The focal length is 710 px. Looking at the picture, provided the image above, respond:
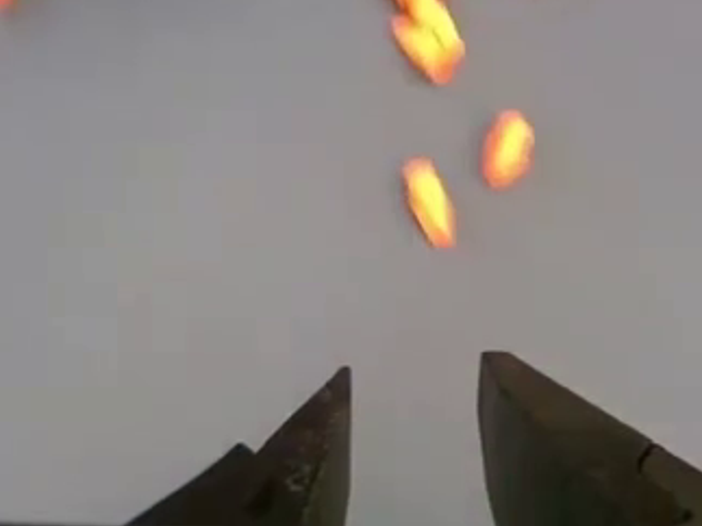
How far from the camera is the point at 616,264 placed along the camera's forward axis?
258 millimetres

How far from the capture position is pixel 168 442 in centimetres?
20.5

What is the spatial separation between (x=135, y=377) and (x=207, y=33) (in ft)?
0.401

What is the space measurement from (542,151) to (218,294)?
13.2cm

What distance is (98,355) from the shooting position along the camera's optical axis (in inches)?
8.17

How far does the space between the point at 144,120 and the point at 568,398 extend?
0.184m

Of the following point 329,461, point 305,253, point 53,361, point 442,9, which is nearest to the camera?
point 329,461

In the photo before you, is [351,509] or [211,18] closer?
[351,509]

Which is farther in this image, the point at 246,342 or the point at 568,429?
the point at 246,342

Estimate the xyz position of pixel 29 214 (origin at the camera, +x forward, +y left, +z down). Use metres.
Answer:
(0.215, 0.100, -0.015)

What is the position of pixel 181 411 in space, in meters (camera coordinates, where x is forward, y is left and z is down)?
(0.208, 0.051, 0.044)

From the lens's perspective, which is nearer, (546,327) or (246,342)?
(246,342)

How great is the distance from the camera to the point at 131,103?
23.3 cm

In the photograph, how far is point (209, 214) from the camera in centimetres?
22.8

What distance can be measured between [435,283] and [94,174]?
117 millimetres

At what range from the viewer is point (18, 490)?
0.192 meters

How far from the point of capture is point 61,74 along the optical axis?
230mm

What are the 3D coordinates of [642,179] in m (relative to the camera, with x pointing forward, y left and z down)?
(0.272, -0.111, -0.032)

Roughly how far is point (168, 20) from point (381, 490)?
0.174 m

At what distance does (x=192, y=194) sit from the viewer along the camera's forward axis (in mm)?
229

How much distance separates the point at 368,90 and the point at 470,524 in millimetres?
152

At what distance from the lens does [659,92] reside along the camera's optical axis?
28.7 centimetres

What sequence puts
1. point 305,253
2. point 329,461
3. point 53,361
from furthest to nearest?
point 305,253 → point 53,361 → point 329,461
